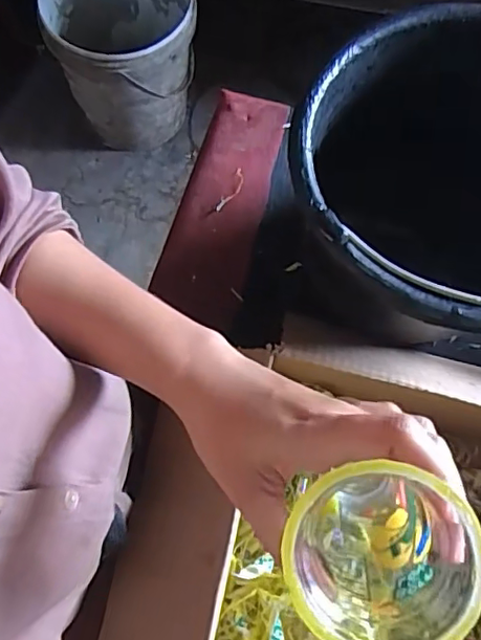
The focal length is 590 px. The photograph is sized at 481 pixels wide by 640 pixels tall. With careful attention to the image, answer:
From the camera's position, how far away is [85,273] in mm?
349

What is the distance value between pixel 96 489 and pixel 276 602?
0.206 m

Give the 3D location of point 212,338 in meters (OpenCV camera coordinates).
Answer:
(-0.015, 0.009, 0.312)

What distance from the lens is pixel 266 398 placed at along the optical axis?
0.890 ft

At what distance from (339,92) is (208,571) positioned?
0.386 metres

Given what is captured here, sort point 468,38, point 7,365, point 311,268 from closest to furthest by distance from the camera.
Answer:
point 7,365 → point 468,38 → point 311,268

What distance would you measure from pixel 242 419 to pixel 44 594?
161 millimetres

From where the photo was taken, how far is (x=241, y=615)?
0.501m

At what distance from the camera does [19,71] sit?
4.818 feet

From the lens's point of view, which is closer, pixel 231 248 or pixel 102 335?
pixel 102 335

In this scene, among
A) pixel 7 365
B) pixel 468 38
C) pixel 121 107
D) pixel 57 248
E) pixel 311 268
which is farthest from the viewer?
pixel 121 107

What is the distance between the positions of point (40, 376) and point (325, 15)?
1.267 metres

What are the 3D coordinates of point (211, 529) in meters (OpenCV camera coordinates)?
(-0.023, 0.159, 0.469)

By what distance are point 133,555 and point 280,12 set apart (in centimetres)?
121.5

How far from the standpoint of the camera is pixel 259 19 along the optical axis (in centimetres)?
129.8

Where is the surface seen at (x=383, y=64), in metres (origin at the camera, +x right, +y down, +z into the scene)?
(0.120, -0.216, 0.483)

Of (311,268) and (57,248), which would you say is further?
(311,268)

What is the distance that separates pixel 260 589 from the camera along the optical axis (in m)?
0.502

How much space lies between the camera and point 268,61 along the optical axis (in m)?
1.337

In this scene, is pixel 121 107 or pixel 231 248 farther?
pixel 121 107

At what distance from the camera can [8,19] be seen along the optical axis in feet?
4.501

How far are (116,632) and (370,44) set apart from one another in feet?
1.649

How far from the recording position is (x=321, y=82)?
1.420 feet
